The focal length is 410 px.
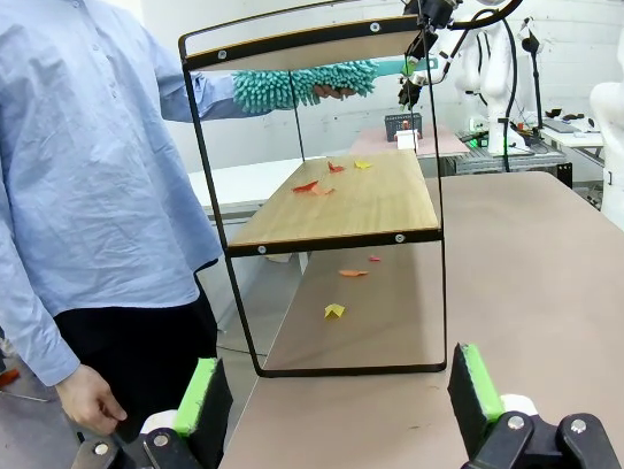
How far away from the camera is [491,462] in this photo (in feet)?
0.24

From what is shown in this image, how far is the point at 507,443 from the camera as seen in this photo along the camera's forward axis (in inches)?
3.15

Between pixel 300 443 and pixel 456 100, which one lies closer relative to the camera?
pixel 300 443

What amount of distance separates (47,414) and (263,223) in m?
1.77

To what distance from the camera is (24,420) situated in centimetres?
145.4

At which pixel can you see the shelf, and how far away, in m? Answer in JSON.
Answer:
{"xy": [329, 200], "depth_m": 0.470}

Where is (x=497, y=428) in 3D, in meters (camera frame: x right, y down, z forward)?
(0.045, 0.047, 0.086)

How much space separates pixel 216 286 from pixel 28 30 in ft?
5.85

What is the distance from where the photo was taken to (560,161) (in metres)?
1.79

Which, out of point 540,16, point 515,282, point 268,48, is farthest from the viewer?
point 540,16

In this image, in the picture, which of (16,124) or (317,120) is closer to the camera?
(16,124)

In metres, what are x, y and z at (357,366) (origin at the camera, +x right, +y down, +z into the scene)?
(0.050, 0.144, 0.435)

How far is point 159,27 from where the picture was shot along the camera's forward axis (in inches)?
72.14

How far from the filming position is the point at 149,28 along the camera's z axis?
5.737 feet

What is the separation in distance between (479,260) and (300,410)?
1.264 feet

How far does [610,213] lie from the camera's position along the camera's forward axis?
843 mm

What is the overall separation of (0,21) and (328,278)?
2.029ft

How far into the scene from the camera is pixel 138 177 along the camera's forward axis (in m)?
0.57
